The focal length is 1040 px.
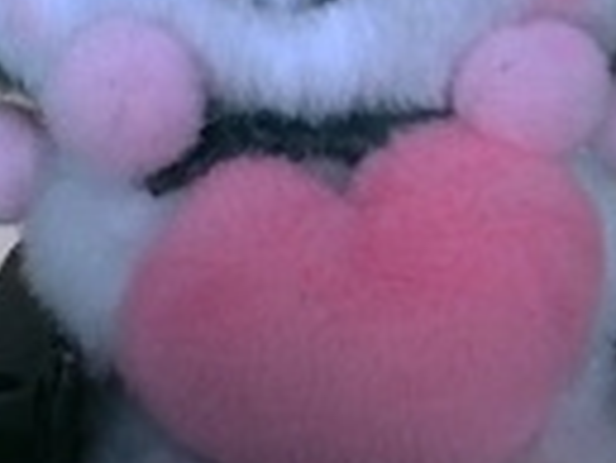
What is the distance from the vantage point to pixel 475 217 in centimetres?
7.0

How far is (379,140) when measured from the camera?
74 mm

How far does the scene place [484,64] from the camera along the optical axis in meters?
0.072

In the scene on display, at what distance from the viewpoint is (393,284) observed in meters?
0.069

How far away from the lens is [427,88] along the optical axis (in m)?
0.073

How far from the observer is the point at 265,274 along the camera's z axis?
6.9 centimetres

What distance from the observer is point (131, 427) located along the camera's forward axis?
7.8 centimetres

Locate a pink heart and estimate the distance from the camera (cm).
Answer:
(355, 322), 6.8 cm

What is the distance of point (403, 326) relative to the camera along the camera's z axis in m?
0.068
